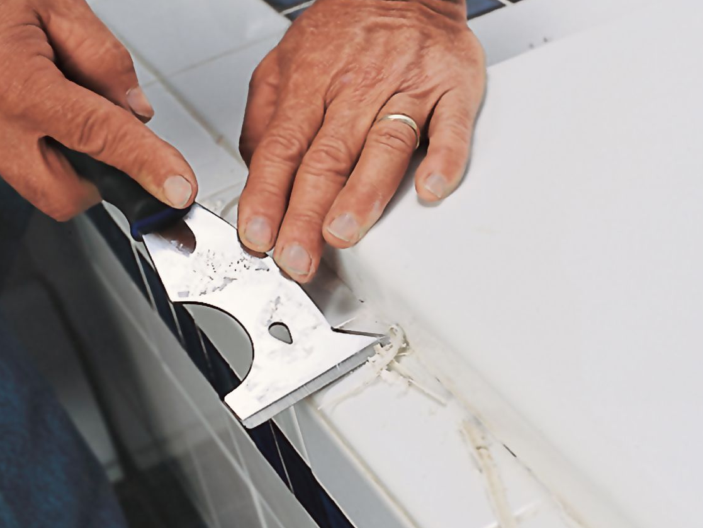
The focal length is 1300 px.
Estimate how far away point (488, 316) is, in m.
0.484
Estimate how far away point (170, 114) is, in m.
0.655
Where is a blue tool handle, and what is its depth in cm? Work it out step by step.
Location: (124, 194)
Endpoints: (55, 144), (166, 225)
Apparent span = √((166 - 55)² + (225 - 144)²) = 137 px
Real span ≈ 6.0 cm
Distance = focal length × real span / apparent span = 1300 × 6.0 / 137 = 56.9 cm
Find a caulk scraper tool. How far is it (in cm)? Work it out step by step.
Location: (237, 294)
Endpoints: (65, 149), (330, 382)
Apparent span = √((330 - 65)² + (382 - 149)²) = 353 px
Real span ≈ 14.4 cm
Distance = focal length × real span / apparent span = 1300 × 14.4 / 353 = 53.0 cm
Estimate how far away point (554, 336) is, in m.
0.474
